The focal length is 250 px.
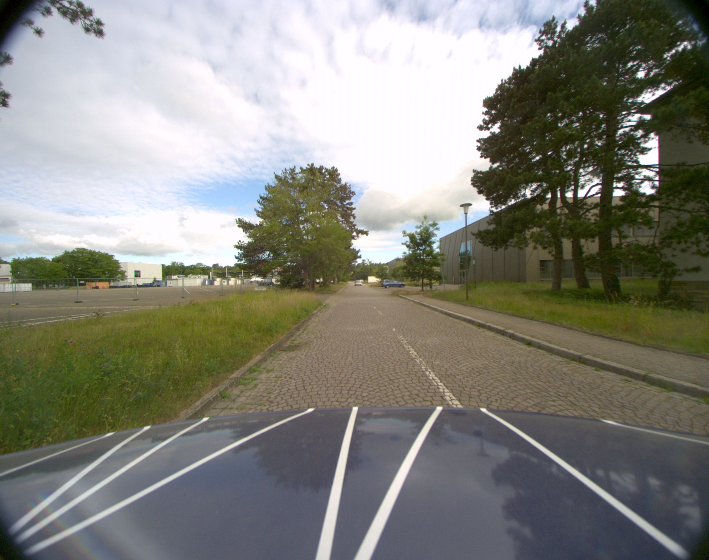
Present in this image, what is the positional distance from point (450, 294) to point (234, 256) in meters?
29.7

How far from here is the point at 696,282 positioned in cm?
1387

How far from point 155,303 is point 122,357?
19798mm

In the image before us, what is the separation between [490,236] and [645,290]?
1298cm

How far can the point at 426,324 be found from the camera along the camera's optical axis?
9038 millimetres

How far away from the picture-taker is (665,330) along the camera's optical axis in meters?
5.36

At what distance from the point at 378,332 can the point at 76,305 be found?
24898 mm

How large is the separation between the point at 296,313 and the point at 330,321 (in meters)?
1.43

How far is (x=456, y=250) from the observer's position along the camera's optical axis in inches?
1817

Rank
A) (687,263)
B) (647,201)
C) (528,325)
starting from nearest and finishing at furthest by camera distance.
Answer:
(528,325) < (647,201) < (687,263)

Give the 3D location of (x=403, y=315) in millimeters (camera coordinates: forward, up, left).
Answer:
(11191, -1482, -2159)

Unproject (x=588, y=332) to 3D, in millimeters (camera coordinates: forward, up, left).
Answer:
(6437, -1293, -6022)

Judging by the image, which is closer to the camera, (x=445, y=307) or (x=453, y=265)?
(x=445, y=307)

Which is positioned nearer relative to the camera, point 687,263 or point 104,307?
point 687,263

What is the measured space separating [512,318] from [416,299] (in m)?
10.1

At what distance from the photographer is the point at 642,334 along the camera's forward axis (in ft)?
18.5

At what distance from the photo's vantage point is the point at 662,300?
1499 centimetres

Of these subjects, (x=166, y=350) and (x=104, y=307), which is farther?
(x=104, y=307)

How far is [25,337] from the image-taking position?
18.6 feet

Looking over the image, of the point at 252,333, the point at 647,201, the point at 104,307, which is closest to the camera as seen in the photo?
the point at 252,333

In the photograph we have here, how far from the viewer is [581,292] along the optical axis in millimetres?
16506

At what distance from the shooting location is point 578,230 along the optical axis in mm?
11377

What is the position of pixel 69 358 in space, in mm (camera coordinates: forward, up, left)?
(4584, -1387, 5281)
